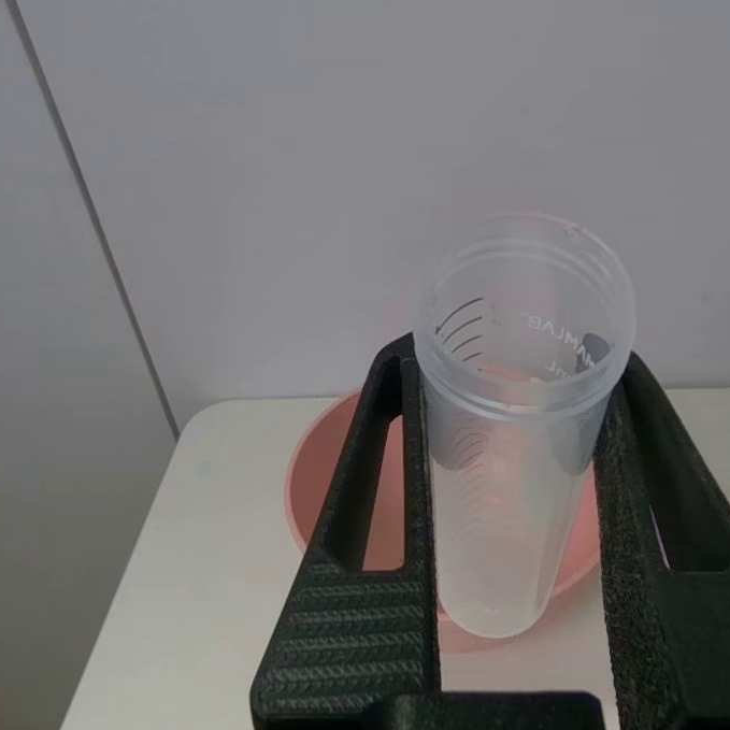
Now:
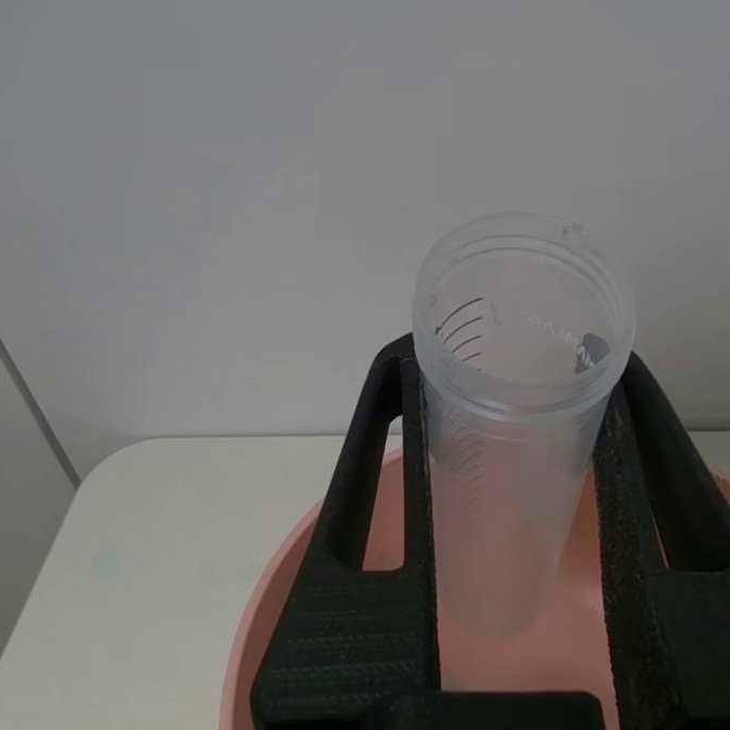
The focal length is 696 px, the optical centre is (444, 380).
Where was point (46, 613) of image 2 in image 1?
[169, 495]
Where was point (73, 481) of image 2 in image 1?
[174, 433]
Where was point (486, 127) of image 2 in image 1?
[427, 199]
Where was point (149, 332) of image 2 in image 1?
[232, 325]
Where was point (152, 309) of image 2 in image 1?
[234, 310]
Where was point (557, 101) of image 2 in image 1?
[465, 184]
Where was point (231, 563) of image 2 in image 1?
[281, 469]
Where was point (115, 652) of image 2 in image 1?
[213, 515]
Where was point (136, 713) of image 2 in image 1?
[227, 544]
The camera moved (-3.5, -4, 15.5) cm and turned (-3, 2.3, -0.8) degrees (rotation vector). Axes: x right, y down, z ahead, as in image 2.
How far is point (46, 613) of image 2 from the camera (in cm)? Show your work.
Same point in image 1: (169, 495)
Lens distortion: small
With the camera's turn undone = (169, 495) rotated by (3, -2.3, 0.8) degrees = (137, 455)
Disparity in y = 455 - 613 = -158 px
Pixels from centre = 455 - 380 = 75 px
Depth = (focal length * move down - pixels from centre * move ahead) / disparity = (696 * (-4) - 75 * 15.5) / (-158) = (-2784 - 1162.5) / (-158) = -3946.5 / (-158) = 25.0 cm
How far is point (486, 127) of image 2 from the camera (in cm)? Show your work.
Same point in image 1: (427, 199)
Lens distortion: small
With the camera's turn undone = (427, 199) rotated by (3, -2.3, 0.8) degrees = (401, 159)
Disparity in x = 401 - 486 = -85 px
Pixels from centre = 401 - 444 = -43 px
Depth = (focal length * move right - pixels from centre * move ahead) / disparity = (696 * (-3.5) - (-43) * 15.5) / (-85) = (-2436 - (-666.5)) / (-85) = -1769.5 / (-85) = 20.8 cm
